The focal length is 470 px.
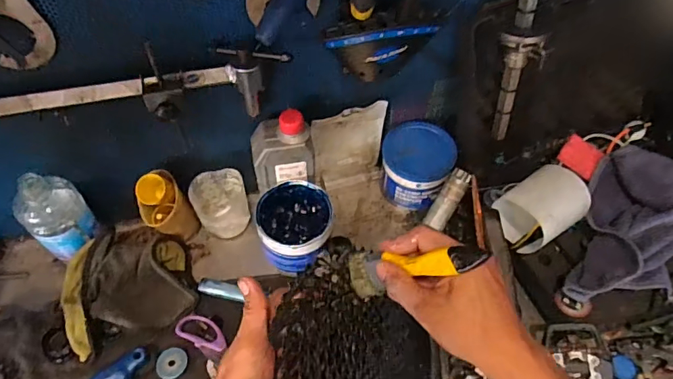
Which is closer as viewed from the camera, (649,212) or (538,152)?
(649,212)

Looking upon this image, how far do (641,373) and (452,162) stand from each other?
344mm

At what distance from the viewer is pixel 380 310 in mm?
477

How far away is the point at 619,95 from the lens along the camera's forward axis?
29.19 inches

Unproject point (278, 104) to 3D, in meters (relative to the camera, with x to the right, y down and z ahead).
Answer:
(-0.075, -0.110, 0.611)

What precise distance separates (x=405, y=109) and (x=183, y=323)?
0.426 metres

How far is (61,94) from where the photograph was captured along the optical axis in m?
0.500

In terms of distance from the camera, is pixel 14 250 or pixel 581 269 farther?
pixel 14 250

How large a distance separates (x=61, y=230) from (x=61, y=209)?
0.090ft

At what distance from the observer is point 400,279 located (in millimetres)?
404

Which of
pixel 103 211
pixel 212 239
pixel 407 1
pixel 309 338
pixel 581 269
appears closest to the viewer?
pixel 309 338

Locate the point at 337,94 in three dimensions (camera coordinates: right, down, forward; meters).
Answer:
(0.001, -0.123, 0.612)

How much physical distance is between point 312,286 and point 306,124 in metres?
0.238

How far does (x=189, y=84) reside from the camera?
1.728ft

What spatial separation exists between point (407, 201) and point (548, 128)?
241 mm

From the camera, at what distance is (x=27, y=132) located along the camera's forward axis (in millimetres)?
538

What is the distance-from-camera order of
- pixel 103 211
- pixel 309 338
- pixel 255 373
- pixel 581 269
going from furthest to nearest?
1. pixel 103 211
2. pixel 581 269
3. pixel 309 338
4. pixel 255 373

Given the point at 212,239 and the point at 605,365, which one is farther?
the point at 212,239

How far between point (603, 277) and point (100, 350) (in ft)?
2.033

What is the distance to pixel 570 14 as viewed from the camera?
0.609m

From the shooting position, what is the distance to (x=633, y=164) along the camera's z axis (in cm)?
66.7

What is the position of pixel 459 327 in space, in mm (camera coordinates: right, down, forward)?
(98, 110, 375)

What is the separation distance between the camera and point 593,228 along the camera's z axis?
615 millimetres
